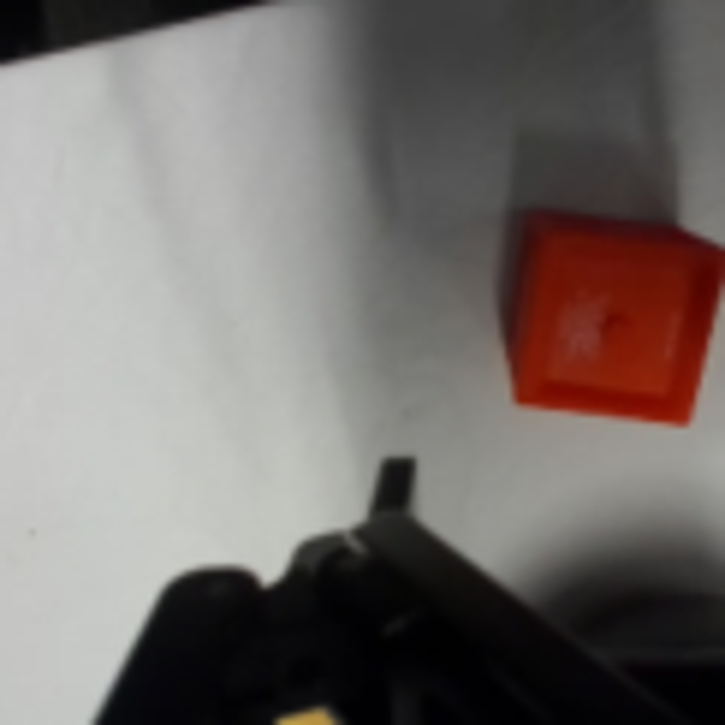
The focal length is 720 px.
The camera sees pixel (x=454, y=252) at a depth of 259 mm.
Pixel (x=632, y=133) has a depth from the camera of 240 mm.
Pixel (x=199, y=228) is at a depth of 269 mm.
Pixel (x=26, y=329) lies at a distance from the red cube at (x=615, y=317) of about 214 mm.
